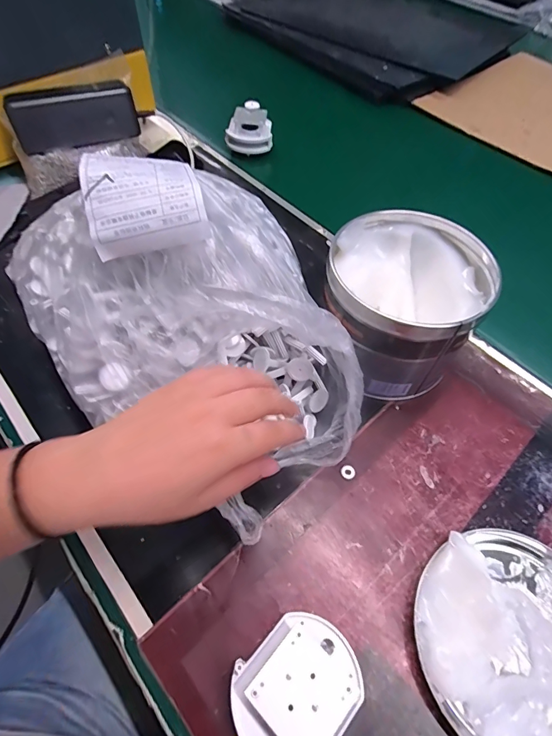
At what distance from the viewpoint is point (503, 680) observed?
0.779 feet

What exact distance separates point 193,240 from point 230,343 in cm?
8.7

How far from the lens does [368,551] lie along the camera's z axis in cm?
27.9

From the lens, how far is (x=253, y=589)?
0.262m

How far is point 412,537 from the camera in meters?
0.285

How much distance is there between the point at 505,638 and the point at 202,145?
0.624 m

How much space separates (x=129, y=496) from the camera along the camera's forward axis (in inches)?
8.21

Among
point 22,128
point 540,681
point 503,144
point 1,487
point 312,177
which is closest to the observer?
point 1,487

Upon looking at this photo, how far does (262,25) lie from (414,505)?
95.2 centimetres

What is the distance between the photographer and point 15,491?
8.14 inches

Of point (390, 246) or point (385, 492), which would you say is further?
point (390, 246)

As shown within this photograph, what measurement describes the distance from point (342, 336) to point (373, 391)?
0.094 meters

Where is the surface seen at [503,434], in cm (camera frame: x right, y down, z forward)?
(19.3, 5.6, 33.3)

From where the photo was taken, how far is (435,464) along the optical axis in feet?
1.035

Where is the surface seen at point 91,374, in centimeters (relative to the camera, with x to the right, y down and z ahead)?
(-13.1, 0.5, 27.9)

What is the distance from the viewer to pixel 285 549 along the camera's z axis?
0.276 m

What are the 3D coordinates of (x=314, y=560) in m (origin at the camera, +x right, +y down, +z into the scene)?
(0.027, 0.134, 0.274)

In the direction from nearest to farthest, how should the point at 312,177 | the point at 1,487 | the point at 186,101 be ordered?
1. the point at 1,487
2. the point at 312,177
3. the point at 186,101

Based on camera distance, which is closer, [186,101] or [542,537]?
[542,537]

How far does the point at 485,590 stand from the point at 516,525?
0.074 meters

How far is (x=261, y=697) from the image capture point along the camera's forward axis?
19.9 centimetres

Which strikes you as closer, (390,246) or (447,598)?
(447,598)

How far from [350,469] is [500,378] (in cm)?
17.5
